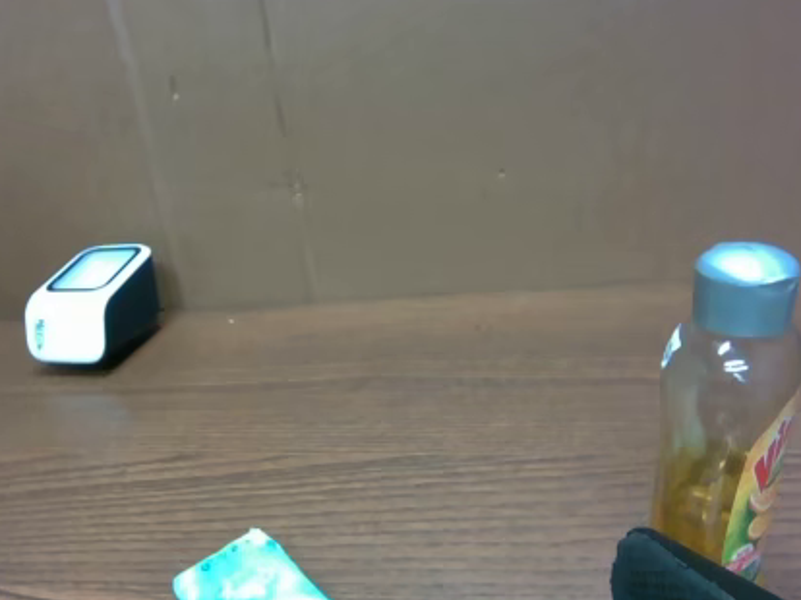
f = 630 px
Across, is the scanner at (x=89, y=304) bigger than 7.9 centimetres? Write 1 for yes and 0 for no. 1
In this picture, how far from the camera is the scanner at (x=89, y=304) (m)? The depth of the scanner at (x=89, y=304) is 0.554 metres.
